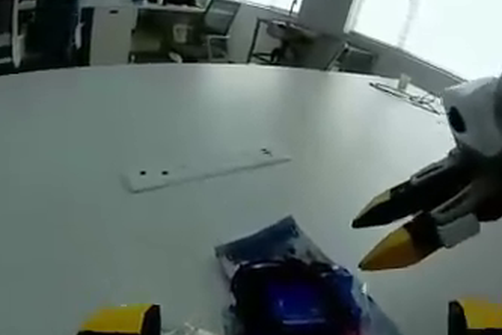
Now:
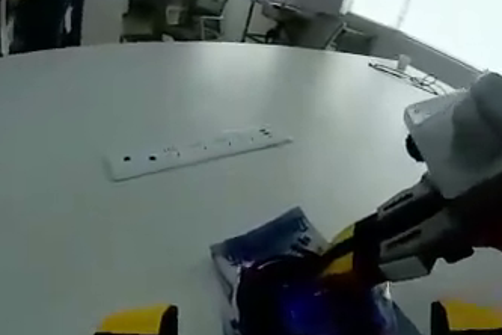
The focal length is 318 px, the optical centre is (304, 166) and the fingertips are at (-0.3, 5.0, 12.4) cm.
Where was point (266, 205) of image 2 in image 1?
[264, 213]
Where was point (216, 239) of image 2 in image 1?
[220, 241]
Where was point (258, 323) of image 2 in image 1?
[251, 310]
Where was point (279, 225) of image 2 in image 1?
[274, 231]
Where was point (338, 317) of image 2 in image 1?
[320, 308]
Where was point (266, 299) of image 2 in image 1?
[258, 291]
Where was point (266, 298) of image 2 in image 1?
[258, 290]
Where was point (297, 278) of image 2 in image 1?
[285, 275]
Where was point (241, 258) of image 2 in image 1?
[240, 258]
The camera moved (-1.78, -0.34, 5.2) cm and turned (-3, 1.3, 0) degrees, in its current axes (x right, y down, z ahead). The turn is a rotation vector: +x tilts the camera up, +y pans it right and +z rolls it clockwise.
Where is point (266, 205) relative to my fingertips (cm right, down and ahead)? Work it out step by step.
Same point in image 1: (264, 213)
Lens distortion: small
Corrected for the turn = (264, 213) rotated by (3, -1.3, 0) degrees = (257, 196)
Disparity in x = 257 − 266 = -9 px, too small to triangulate
Estimated depth ≈ 36.2 cm
Right of the camera ≈ -4.5 cm
Down from the camera ≈ 4.5 cm
Offset = (right, down, depth) − fingertips = (-4.5, 4.5, 36.2) − (-0.3, 5.0, 12.4) = (-4.2, -0.5, 23.8) cm
Between the fingers? no
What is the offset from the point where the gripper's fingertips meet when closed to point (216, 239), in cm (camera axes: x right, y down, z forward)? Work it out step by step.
Same point in image 1: (220, 241)
Lens distortion: too large to triangulate
Estimated depth ≈ 29.7 cm
Right of the camera ≈ -8.7 cm
Down from the camera ≈ 7.1 cm
Offset = (right, down, depth) − fingertips = (-8.7, 7.1, 29.7) − (-0.3, 5.0, 12.4) = (-8.4, 2.1, 17.3) cm
Between the fingers? no
